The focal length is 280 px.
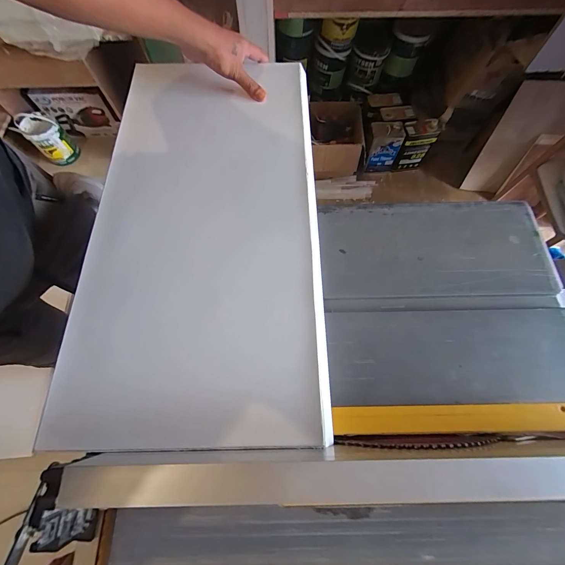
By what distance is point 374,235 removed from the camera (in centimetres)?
40.5

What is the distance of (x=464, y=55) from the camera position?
104.7 centimetres

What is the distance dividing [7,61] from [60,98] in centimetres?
27.1

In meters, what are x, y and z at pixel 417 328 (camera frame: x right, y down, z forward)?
(0.174, 0.059, 0.355)

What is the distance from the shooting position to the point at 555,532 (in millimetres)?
279

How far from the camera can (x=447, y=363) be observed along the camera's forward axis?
1.119ft

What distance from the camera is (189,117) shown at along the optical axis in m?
0.479

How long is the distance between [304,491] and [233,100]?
0.562 metres

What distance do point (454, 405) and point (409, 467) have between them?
132 millimetres

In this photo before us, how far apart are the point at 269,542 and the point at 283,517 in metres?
0.024

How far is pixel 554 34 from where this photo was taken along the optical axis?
818mm

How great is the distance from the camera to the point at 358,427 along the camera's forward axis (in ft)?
1.040

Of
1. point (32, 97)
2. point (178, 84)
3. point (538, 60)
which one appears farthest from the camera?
point (32, 97)

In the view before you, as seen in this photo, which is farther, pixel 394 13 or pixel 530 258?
pixel 394 13

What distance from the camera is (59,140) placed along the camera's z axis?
1.480m

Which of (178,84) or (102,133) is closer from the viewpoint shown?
(178,84)

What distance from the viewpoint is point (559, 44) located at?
2.784 ft

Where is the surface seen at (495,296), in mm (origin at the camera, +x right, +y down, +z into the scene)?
(288, 19, 373)

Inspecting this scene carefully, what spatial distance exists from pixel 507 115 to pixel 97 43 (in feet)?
5.304

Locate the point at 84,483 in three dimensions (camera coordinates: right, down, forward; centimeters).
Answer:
(-16.5, 16.8, 23.2)

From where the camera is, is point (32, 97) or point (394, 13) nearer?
point (394, 13)

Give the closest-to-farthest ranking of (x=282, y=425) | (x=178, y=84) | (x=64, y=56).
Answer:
(x=282, y=425), (x=178, y=84), (x=64, y=56)

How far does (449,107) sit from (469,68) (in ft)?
0.534
